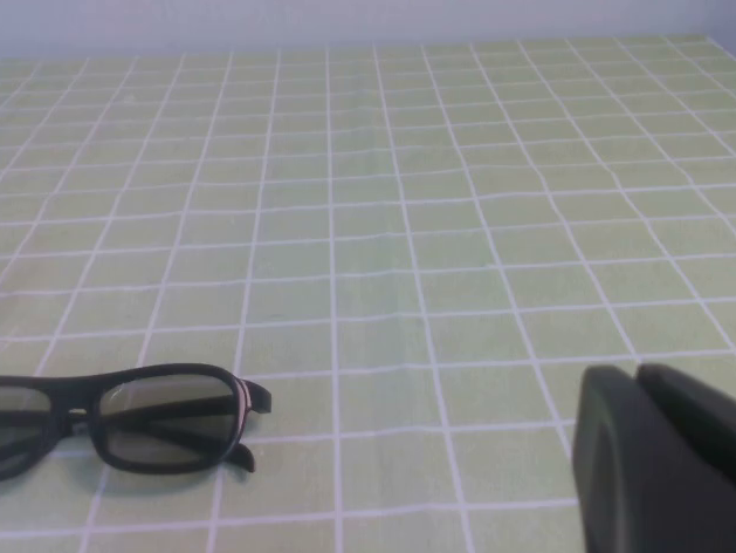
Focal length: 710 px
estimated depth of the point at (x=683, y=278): 42.0cm.
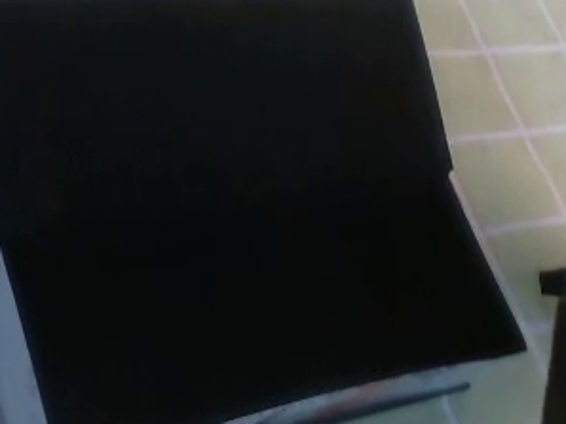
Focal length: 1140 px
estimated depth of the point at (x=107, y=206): 30.1cm.
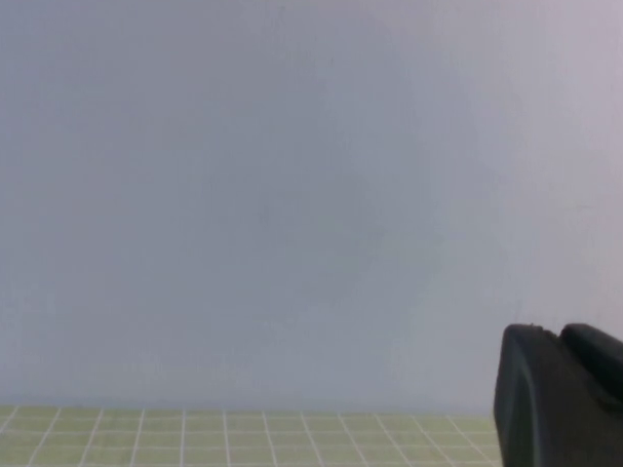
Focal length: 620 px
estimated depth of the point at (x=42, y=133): 68.1cm.
